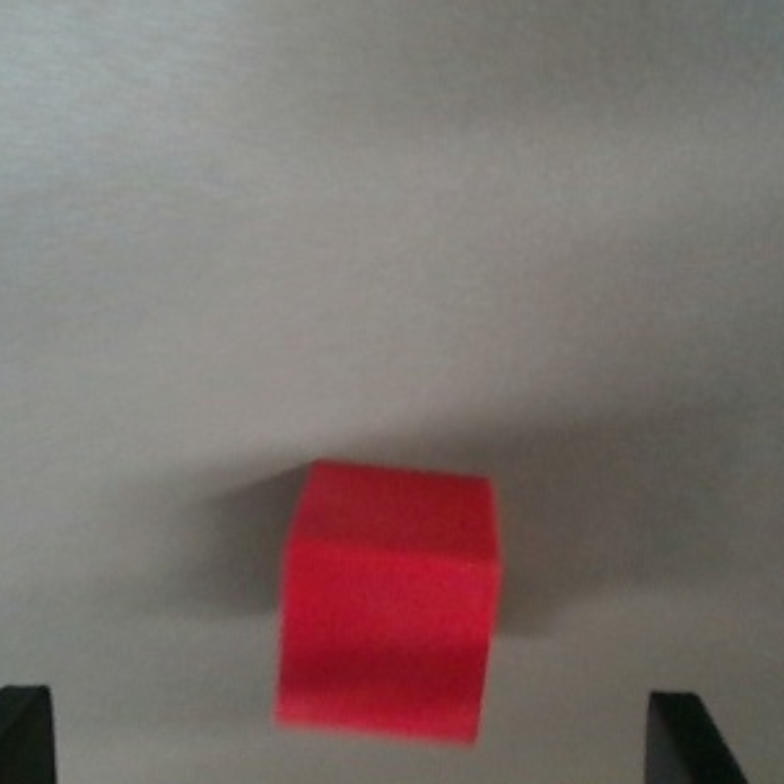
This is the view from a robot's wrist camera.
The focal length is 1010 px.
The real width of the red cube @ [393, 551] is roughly 3 cm.
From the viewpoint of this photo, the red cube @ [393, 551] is 16 cm away.
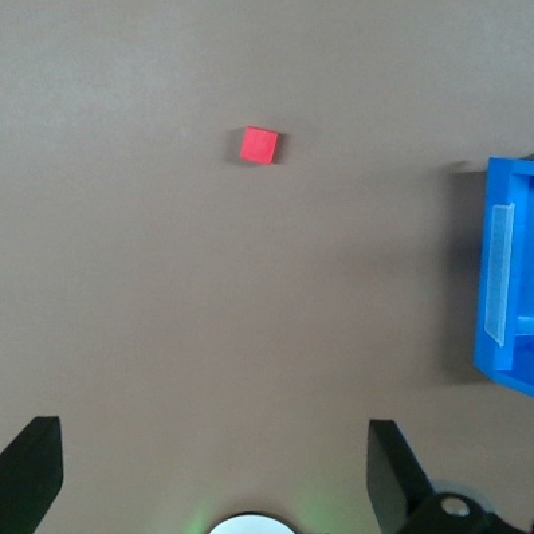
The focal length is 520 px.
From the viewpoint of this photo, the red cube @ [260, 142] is 55 cm away.
